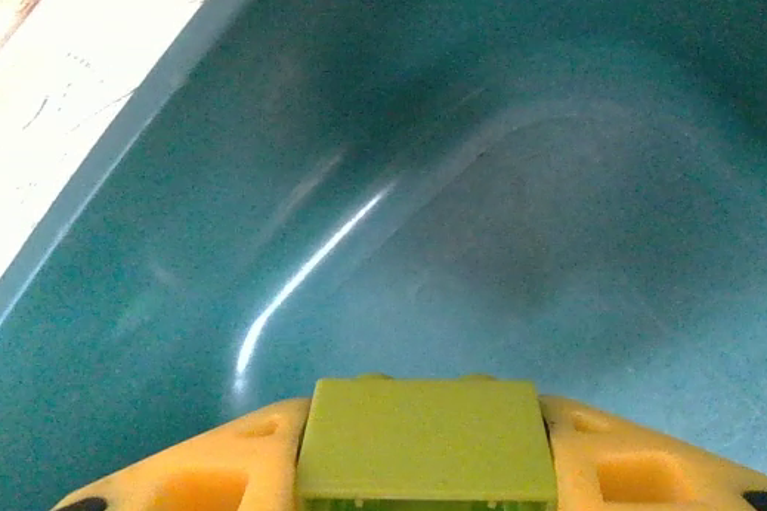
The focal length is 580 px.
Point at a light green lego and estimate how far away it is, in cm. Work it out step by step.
Position in the image: (432, 471)
Opposite edges: (297, 470), (553, 470)
Size in the image = 553 − 297 = 256 px
Real size ≈ 3.0 cm
Distance = focal length × real size / size in the image = 580 × 3.0 / 256 = 6.8 cm
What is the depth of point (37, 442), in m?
0.10
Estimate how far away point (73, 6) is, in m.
0.19
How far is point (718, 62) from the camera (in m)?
0.10
